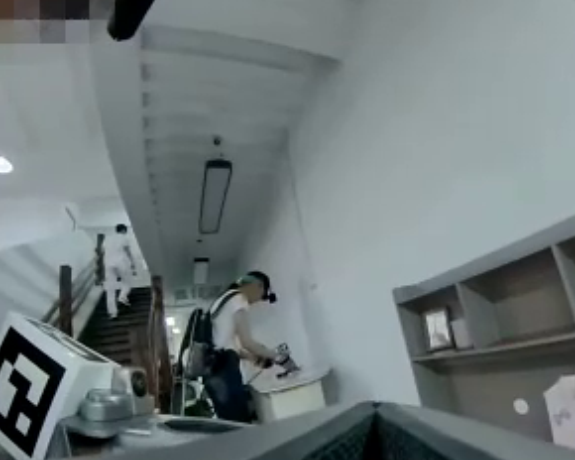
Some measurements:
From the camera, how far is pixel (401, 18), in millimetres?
Roughly 1168 mm

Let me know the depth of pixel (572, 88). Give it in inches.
Roughly 19.7 in

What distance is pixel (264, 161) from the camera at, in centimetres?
Roughly 282.6 cm

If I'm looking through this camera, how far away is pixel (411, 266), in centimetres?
Roughly 110.7 cm

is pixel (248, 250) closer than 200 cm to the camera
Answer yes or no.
No

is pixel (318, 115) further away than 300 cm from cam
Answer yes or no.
No

